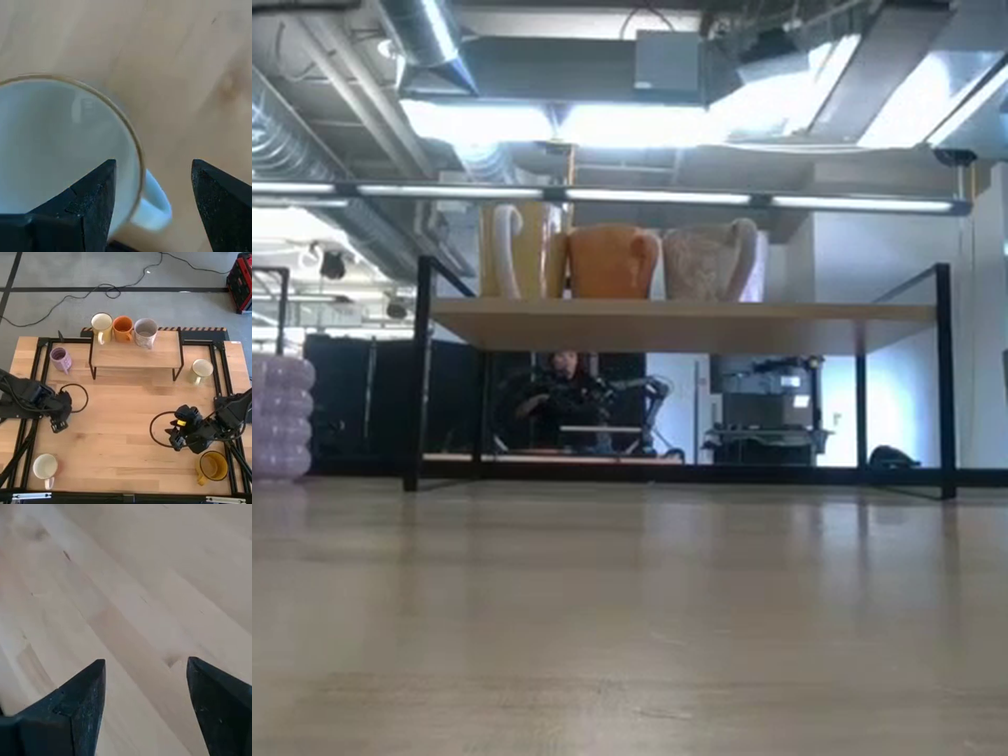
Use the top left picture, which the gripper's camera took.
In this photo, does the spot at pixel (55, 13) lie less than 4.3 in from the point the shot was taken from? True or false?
False.
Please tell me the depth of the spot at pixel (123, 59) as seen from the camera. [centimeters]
The spot at pixel (123, 59) sits about 22.5 cm away.
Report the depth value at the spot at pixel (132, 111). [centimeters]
Somewhere near 23.8 cm.
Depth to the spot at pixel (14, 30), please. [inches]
Around 8.5 in.
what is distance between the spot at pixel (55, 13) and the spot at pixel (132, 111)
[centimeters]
It's about 11.9 cm.
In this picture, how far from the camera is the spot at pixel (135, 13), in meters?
Depth: 0.215 m.
